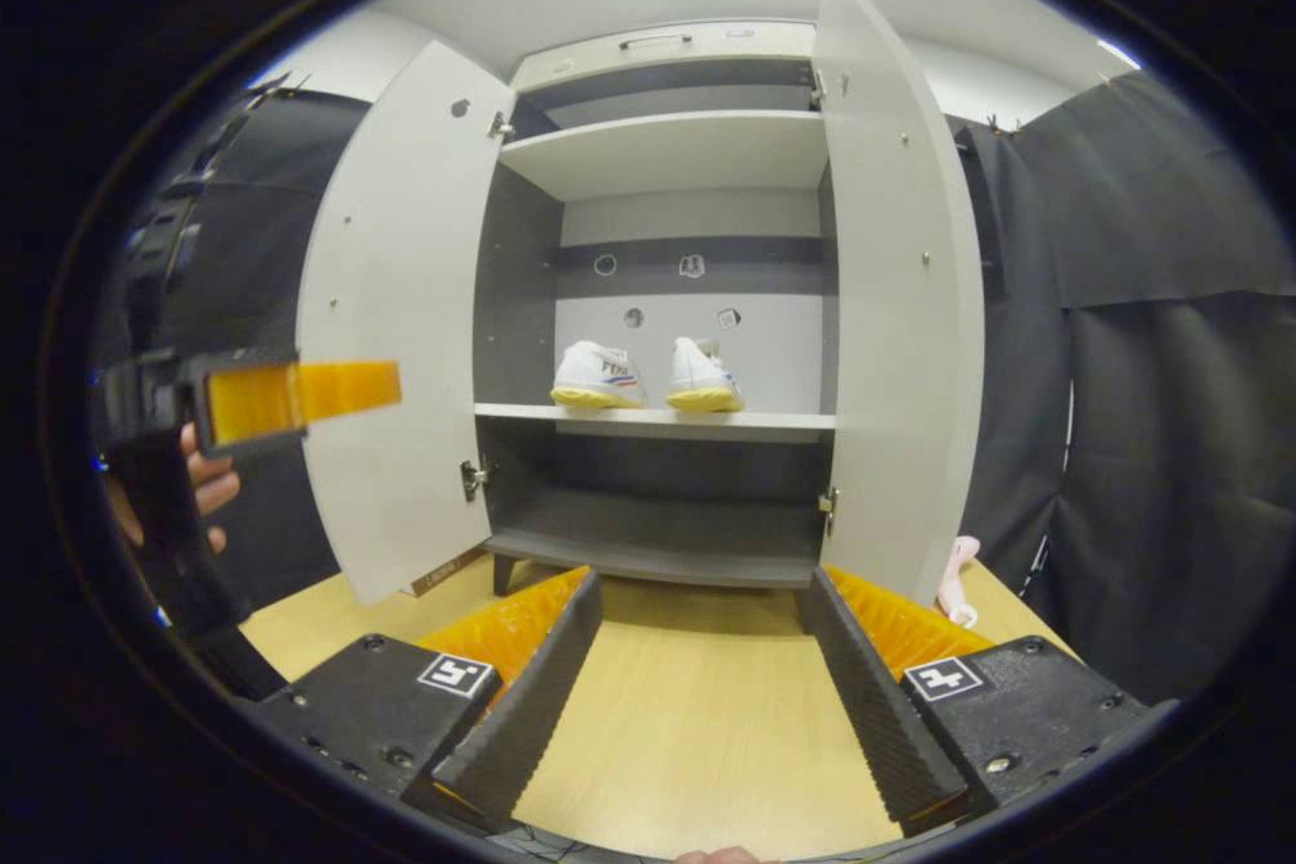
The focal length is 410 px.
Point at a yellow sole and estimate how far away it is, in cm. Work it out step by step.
Pixel: (714, 398)
Endpoints: (667, 399), (739, 399)
Apparent size = 739 − 667 = 72 px
Real size ≈ 7.2 cm
Distance = focal length × real size / apparent size = 410 × 7.2 / 72 = 41.0 cm
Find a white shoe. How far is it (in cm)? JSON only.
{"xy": [594, 383], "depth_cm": 42.2}
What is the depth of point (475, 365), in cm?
50.6
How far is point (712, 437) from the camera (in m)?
0.698
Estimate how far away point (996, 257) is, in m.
0.782
